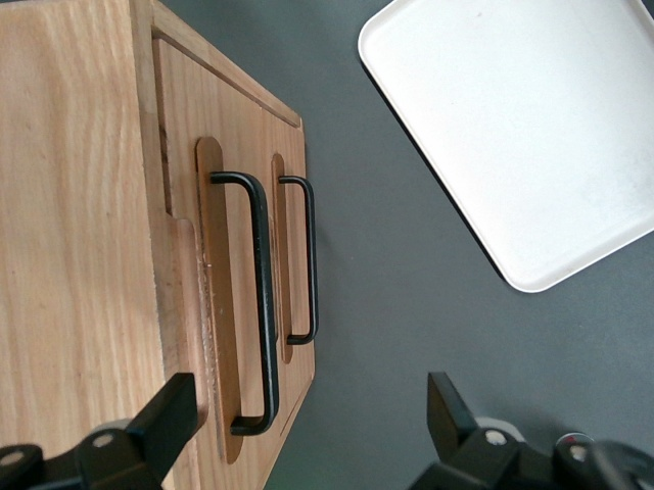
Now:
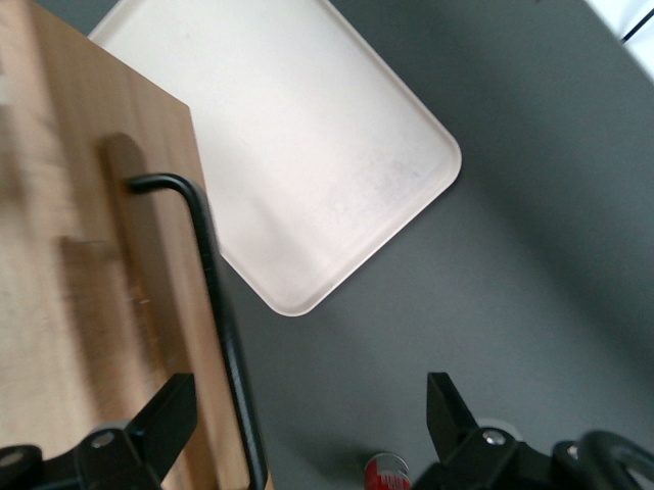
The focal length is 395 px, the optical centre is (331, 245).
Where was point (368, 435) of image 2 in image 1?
[566, 413]
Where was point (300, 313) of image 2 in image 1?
[530, 291]
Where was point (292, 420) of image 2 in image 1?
[496, 386]
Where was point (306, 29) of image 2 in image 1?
[602, 22]
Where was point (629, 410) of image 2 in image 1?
out of view
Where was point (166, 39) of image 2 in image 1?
[457, 16]
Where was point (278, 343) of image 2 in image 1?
[500, 315]
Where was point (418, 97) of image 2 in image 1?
out of view
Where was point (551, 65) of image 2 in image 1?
out of view
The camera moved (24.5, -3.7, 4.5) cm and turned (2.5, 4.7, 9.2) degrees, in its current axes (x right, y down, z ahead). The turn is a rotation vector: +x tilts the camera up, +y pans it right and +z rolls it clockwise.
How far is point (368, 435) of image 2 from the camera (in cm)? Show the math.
Match in image 1: (566, 413)
Lens distortion: small
Corrected for the turn = (566, 413) rotated by (-2.5, -4.7, -9.2) degrees = (552, 389)
Disparity in x = 552 - 368 = 184 px
Pixels from centre = 552 - 331 = 221 px
Depth = (focal length * move right - pixels from centre * move ahead) / disparity = (395 * 24.5 - 221 * 4.5) / 184 = (9677.5 - 994.5) / 184 = 8683 / 184 = 47.2 cm
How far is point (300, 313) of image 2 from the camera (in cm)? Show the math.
Match in image 1: (530, 291)
Lens distortion: small
Corrected for the turn = (530, 291) rotated by (-2.5, -4.7, -9.2) degrees = (498, 278)
Disparity in x = 498 - 300 = 198 px
Pixels from centre = 498 - 331 = 167 px
Depth = (focal length * move right - pixels from centre * move ahead) / disparity = (395 * 24.5 - 167 * 4.5) / 198 = (9677.5 - 751.5) / 198 = 8926 / 198 = 45.1 cm
